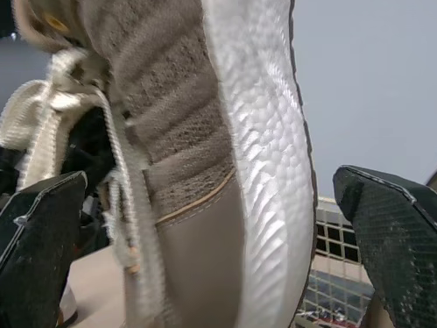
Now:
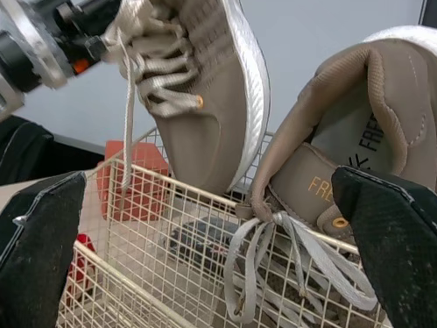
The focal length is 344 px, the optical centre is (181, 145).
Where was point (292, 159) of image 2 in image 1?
hidden
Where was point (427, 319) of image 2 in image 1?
on the gripper
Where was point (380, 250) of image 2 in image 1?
on the gripper
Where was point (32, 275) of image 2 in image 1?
on the gripper
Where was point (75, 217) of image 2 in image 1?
on the gripper
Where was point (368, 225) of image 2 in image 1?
on the gripper
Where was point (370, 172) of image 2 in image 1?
on the gripper
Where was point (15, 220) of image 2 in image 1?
on the gripper
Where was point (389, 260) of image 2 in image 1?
on the gripper
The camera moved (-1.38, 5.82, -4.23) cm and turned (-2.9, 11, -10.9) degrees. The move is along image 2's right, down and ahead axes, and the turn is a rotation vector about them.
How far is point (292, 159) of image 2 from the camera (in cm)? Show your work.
Same point in image 1: hidden, so can't triangulate
Depth ≈ 19.1 cm
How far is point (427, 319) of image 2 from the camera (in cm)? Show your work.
Same point in image 1: it moves with the camera, so can't triangulate
Depth ≈ 6.4 cm
